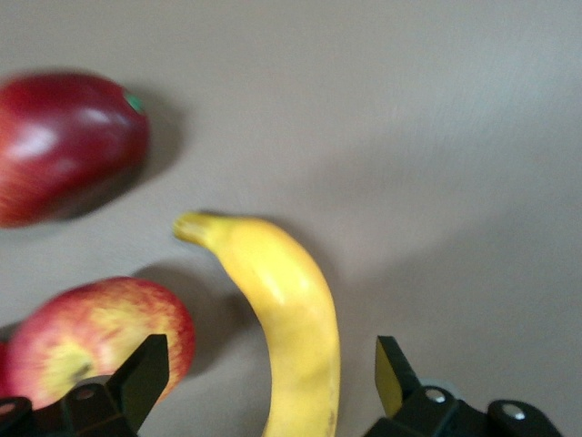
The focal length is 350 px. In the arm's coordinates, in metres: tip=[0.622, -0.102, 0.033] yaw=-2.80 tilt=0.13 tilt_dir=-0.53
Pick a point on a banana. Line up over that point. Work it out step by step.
Banana: at (286, 310)
Going straight down, the gripper lands at: (273, 352)
Gap right in the picture ~ 0.007 m
Gap up in the picture ~ 0.021 m
Picture right, in the arm's axes = (cos(yaw), sin(yaw)) = (cos(-2.80), sin(-2.80)) = (-0.942, -0.335)
Picture up, in the arm's axes = (-sin(yaw), cos(yaw)) = (0.335, -0.942)
Move = gap right * picture right + gap up * picture up = 0.007 * (-0.942, -0.335) + 0.021 * (0.335, -0.942) = (0.000, -0.022) m
New position = tip + move = (0.622, -0.102) + (0.000, -0.022) = (0.622, -0.124) m
Distance to move = sqrt(0.000**2 + (-0.022)**2) = 0.022 m
Lined up before moving (within 0.02 m)? 0.022 >= 0.02, so no
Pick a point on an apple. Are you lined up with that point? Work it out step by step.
Apple: at (95, 332)
Going straight down, the gripper lands at: (273, 352)
Gap right in the picture ~ -0.069 m
Gap up in the picture ~ 0.017 m
Picture right, in the arm's axes = (cos(yaw), sin(yaw)) = (cos(-2.80), sin(-2.80)) = (-0.942, -0.335)
Picture up, in the arm's axes = (-sin(yaw), cos(yaw)) = (0.335, -0.942)
Move = gap right * picture right + gap up * picture up = -0.069 * (-0.942, -0.335) + 0.017 * (0.335, -0.942) = (0.071, 0.007) m
New position = tip + move = (0.622, -0.102) + (0.071, 0.007) = (0.693, -0.095) m
Distance to move = sqrt(0.071**2 + 0.007**2) = 0.071 m
Lined up (within 0.02 m)? 0.071 >= 0.02, so no
